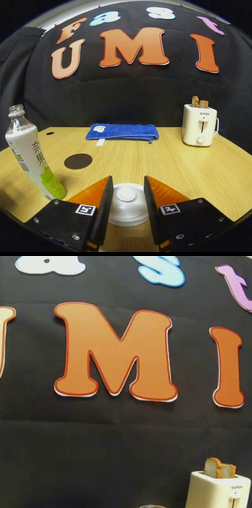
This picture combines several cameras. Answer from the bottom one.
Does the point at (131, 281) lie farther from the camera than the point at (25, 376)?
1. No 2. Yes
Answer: 2.
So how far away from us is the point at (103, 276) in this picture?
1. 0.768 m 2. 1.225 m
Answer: 1.
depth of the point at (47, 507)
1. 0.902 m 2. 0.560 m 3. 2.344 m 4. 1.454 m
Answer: 2.
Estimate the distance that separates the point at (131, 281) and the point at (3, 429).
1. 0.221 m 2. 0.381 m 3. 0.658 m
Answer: 3.
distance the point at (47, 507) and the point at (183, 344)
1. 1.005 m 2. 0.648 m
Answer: 2.
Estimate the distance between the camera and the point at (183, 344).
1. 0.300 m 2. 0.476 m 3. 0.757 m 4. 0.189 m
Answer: 3.
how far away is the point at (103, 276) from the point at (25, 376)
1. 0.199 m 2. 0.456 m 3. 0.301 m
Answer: 2.
